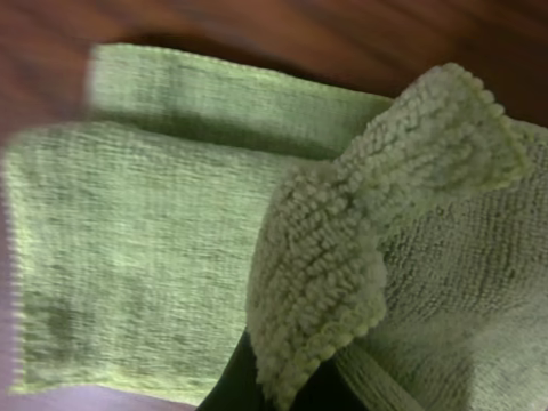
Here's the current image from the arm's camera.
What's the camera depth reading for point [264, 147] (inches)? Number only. 4.8
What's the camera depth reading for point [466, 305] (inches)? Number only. 4.6
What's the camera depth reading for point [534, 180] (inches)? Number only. 4.4
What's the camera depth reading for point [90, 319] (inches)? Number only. 5.0
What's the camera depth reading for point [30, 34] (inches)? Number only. 4.5
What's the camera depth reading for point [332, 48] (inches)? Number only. 4.6
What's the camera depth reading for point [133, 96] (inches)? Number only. 4.6
